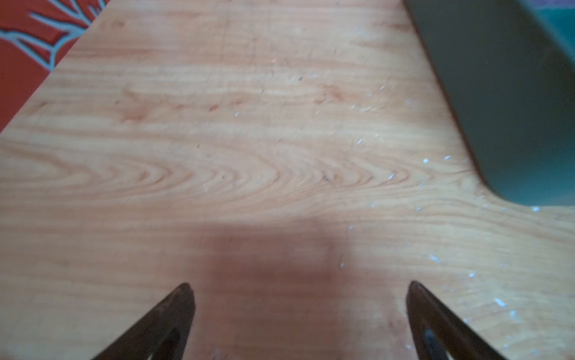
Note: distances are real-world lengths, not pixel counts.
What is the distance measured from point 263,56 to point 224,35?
0.061 metres

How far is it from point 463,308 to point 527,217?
8.4 centimetres

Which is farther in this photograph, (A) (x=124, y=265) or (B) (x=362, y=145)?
(B) (x=362, y=145)

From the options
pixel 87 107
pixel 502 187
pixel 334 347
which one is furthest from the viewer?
pixel 87 107

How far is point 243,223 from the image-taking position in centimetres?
15.6

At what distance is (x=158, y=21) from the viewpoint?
265mm

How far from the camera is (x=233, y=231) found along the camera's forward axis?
154 millimetres

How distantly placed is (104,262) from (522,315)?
260 mm

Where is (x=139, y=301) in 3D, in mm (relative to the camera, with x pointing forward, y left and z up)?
(139, 89, -68)

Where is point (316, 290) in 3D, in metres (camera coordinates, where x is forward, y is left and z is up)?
(0.136, -0.018, -0.063)

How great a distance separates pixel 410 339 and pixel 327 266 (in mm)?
57

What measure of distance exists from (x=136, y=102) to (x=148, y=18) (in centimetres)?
13.6

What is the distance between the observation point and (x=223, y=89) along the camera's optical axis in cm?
21.2

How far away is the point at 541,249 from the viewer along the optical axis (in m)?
0.138

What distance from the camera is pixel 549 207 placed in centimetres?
15.0

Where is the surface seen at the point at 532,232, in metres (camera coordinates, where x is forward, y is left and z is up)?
(0.143, -0.170, -0.034)

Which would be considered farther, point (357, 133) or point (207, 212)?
point (357, 133)

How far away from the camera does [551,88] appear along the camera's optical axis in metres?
0.107

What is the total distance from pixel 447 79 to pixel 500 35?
55 millimetres

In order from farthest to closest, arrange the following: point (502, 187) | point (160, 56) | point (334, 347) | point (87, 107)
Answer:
point (160, 56)
point (87, 107)
point (502, 187)
point (334, 347)

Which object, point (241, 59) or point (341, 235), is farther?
point (241, 59)

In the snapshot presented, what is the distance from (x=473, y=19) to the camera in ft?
0.511

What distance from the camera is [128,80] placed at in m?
0.223
